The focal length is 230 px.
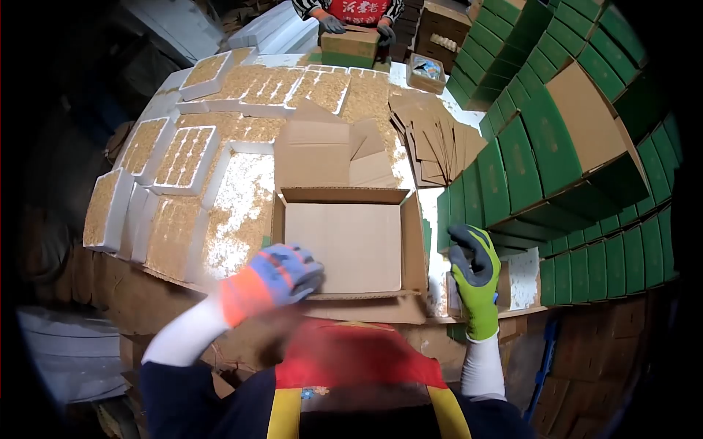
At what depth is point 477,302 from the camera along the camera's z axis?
265 mm

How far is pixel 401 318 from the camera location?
0.502m

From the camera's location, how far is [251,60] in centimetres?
89.5

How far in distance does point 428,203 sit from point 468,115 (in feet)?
1.822

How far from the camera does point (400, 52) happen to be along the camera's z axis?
1653mm

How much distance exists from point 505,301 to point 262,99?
1.005 metres

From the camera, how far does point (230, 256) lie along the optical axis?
62.4cm

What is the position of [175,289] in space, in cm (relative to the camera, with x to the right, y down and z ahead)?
(-135.0, 55.2, 132.9)

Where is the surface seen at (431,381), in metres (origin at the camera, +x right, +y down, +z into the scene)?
(0.100, 0.192, 0.200)

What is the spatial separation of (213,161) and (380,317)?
2.250 ft

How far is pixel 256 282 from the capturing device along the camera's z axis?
271mm

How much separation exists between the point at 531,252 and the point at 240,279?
979mm

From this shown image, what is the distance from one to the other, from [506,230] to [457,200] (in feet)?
0.681

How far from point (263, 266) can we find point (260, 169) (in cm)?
53.2

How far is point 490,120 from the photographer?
76.0cm

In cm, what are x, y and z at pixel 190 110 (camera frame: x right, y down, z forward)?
(-65.9, -46.0, 69.6)

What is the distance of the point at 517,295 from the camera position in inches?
24.74

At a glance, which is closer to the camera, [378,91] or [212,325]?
[212,325]

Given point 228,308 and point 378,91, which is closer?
point 228,308

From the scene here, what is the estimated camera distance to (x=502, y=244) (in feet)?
1.601
